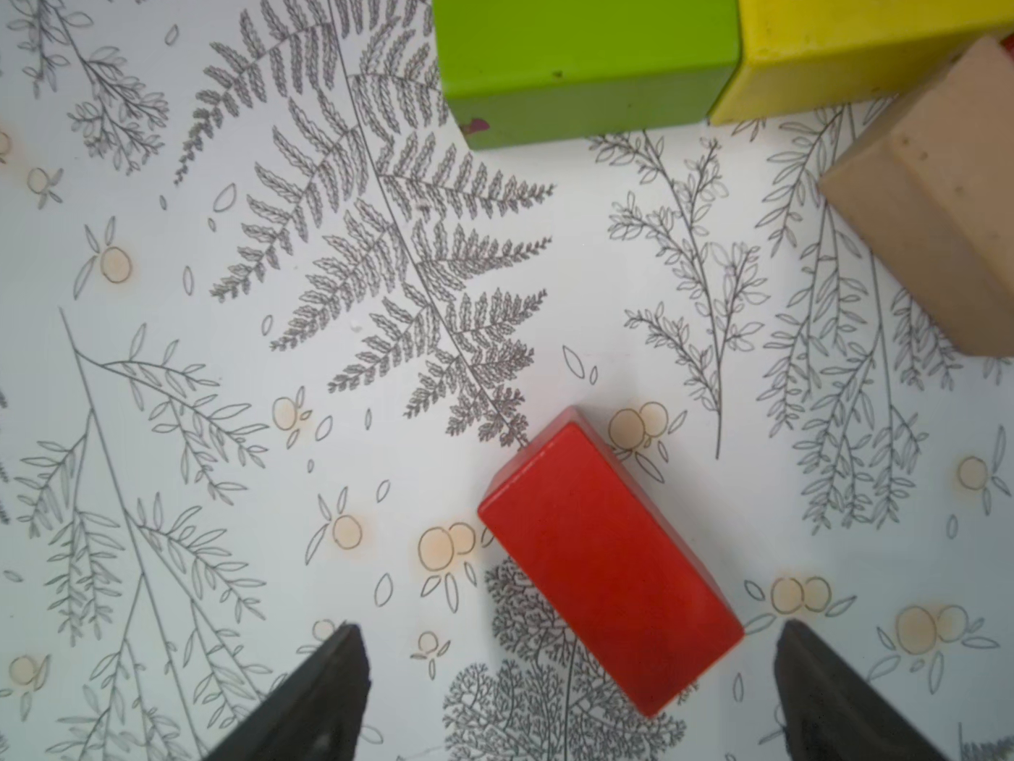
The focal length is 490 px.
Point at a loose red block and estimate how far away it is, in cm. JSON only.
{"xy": [606, 560], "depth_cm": 10.7}
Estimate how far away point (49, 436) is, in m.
0.131
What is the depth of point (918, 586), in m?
0.134
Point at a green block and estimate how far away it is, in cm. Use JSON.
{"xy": [577, 30], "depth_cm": 9.8}
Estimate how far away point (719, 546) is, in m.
0.133
